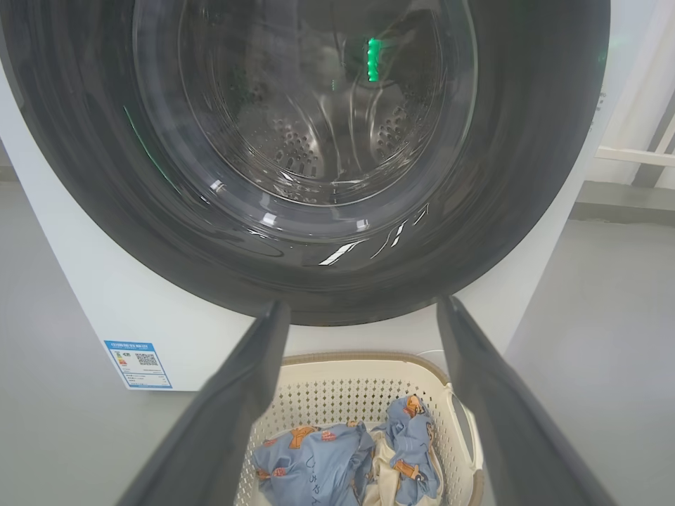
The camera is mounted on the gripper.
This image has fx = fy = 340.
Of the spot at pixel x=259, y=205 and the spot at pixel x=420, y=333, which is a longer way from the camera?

the spot at pixel x=420, y=333

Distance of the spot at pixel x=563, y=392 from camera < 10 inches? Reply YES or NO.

NO

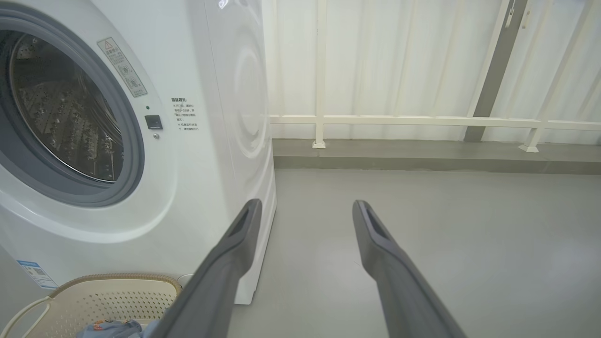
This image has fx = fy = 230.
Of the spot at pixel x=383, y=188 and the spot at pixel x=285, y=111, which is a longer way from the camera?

the spot at pixel x=285, y=111

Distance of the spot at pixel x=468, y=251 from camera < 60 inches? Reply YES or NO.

YES

